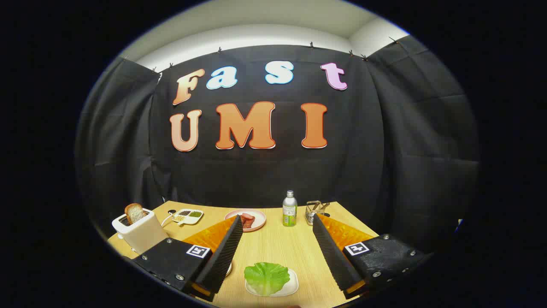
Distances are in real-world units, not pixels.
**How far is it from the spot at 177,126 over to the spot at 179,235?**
87.6 centimetres.

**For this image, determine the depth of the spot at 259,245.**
44.0 centimetres.

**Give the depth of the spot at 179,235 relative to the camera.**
41.7 centimetres.

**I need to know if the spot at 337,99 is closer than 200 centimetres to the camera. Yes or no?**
Yes.

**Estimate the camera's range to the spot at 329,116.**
82.6 centimetres.

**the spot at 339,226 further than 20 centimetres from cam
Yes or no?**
No.

